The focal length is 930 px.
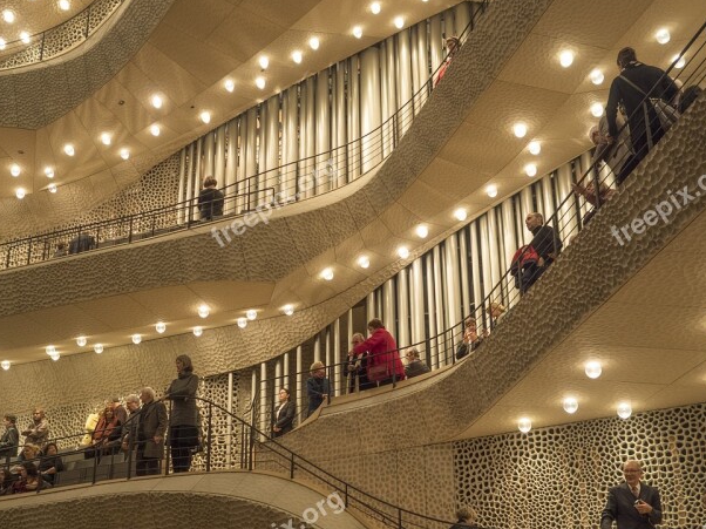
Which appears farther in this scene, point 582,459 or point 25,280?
point 25,280

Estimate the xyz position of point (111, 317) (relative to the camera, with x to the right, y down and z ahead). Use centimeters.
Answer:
(-418, 92, 1603)

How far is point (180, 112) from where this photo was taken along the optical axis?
17.4 meters

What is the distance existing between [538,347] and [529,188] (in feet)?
16.3

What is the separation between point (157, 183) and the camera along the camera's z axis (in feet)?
63.0

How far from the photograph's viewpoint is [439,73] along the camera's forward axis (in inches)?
564

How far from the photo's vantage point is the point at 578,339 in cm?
898

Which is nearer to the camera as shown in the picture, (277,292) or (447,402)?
(447,402)

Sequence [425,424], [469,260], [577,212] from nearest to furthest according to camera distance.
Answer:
[577,212] < [425,424] < [469,260]

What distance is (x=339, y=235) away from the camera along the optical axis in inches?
561

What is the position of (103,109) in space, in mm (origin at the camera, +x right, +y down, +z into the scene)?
(-4590, -2852, 16944)

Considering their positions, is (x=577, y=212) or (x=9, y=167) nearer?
(x=577, y=212)

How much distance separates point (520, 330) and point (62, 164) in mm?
11925

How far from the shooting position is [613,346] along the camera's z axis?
9142 millimetres

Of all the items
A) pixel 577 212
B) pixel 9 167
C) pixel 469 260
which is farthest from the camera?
pixel 9 167

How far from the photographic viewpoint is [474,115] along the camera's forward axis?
1191 cm

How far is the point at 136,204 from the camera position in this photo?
63.3 feet

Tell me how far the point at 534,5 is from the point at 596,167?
8.72 ft

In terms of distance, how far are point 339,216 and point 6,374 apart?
27.8ft

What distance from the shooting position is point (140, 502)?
11362mm

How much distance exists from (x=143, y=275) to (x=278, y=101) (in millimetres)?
4664

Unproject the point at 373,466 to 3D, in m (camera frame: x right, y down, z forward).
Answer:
(0.27, 2.68, 12.50)

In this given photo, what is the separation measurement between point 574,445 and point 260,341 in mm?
6592
